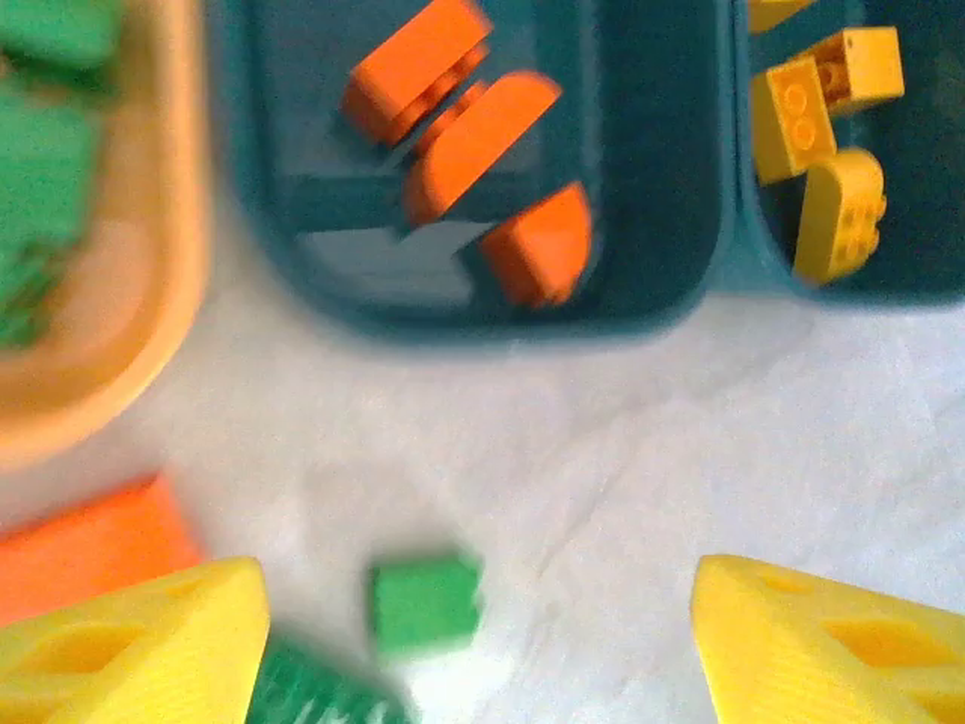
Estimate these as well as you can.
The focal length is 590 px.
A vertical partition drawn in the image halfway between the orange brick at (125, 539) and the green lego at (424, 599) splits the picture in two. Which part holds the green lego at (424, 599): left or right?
right
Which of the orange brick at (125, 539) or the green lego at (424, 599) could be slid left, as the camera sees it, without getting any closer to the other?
the orange brick
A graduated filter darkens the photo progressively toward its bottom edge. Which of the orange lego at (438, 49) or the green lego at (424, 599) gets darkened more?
the green lego
